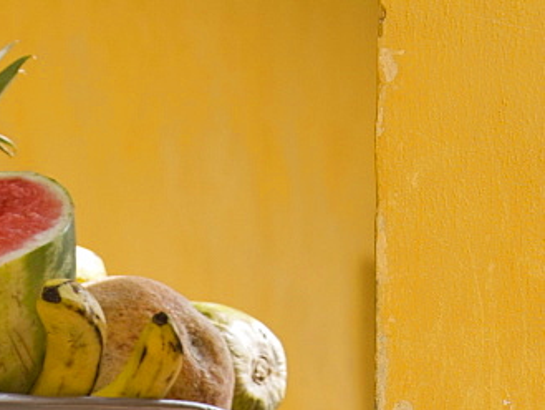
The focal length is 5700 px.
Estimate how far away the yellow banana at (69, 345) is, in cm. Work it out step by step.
Endpoints: (73, 280), (67, 397)
True size ≈ 7.4 cm
Size in pixels = √((73 - 67)² + (397 - 280)²) = 117 px
Distance = focal length × true size / size in pixels = 5700 × 7.4 / 117 = 360.5 cm
